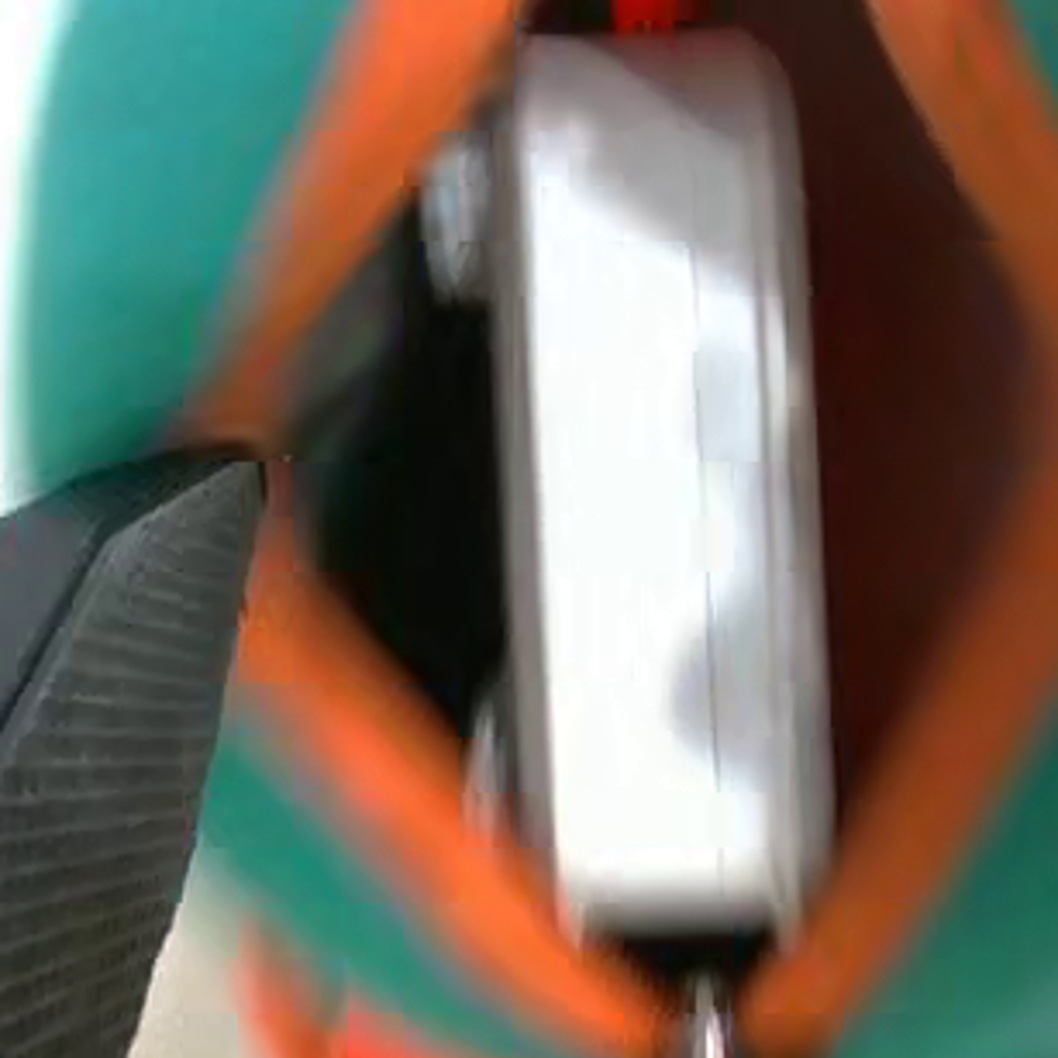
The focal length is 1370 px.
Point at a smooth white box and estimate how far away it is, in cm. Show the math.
Location: (659, 511)
Opposite edges: (640, 42), (678, 933)
Size in the image = √((678 − 640)² + (933 − 42)²) = 892 px
Real size ≈ 7.4 cm
Depth = focal length × real size ÷ size in the image = 1370 × 7.4 ÷ 892 = 11.4 cm
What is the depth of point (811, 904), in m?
0.112
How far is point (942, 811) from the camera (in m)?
0.107
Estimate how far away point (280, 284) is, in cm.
9.8
